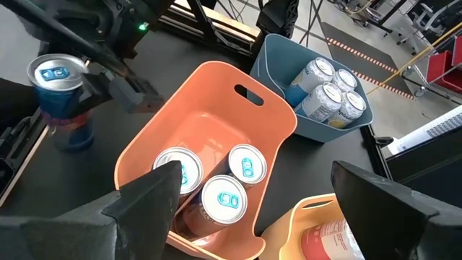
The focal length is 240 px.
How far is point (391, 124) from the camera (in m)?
2.52
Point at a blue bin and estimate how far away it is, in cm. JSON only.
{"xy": [284, 57], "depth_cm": 55.6}
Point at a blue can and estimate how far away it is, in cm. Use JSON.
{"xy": [55, 69], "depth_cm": 24.6}
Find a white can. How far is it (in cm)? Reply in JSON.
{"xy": [351, 109], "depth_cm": 49.1}
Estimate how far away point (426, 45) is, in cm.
403.6
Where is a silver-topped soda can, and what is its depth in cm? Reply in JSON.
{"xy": [318, 107], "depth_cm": 47.8}
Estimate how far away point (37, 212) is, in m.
0.28
